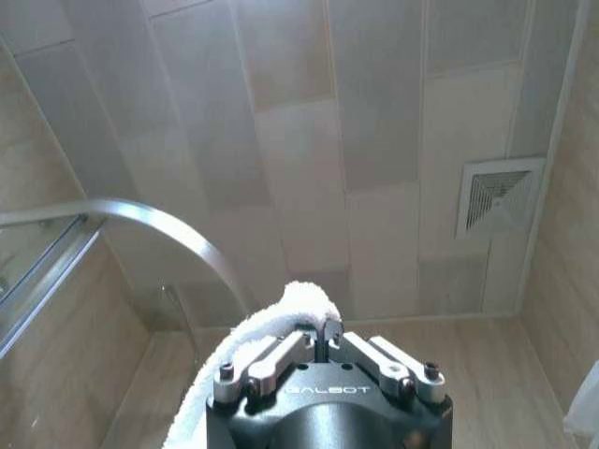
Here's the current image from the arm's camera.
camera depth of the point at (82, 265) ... 1318 mm.
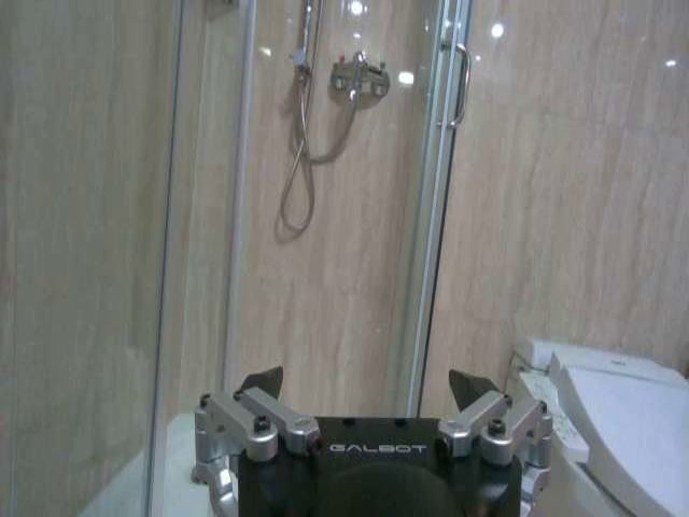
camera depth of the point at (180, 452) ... 1134 mm.
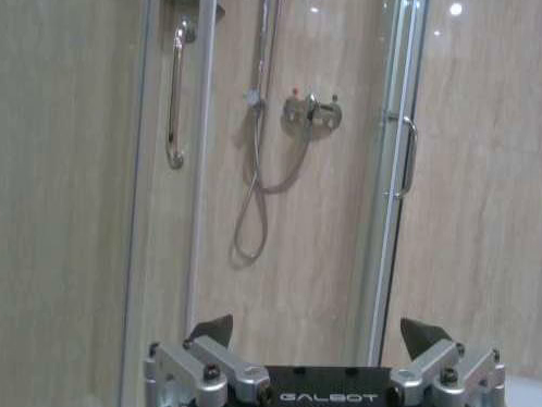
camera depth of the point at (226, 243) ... 1303 mm.
